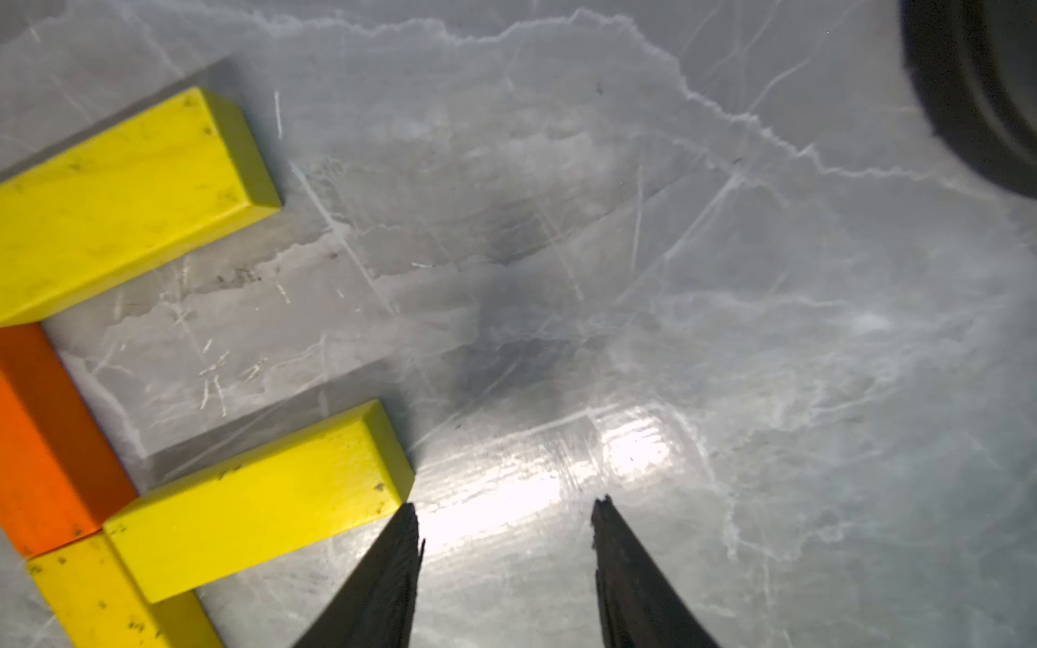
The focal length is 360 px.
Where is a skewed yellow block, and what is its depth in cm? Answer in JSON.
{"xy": [102, 611], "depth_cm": 11.7}
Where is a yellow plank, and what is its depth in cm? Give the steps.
Location: (325, 480)
Edges: (125, 561), (401, 449)
Apparent size = √((401 - 125)² + (561 - 449)²) = 298 px
True size ≈ 9.2 cm
Distance = focal length · true size / apparent size = 360 · 9.2 / 298 = 11.1 cm
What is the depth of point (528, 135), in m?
0.104
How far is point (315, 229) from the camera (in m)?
0.110
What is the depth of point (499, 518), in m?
0.125
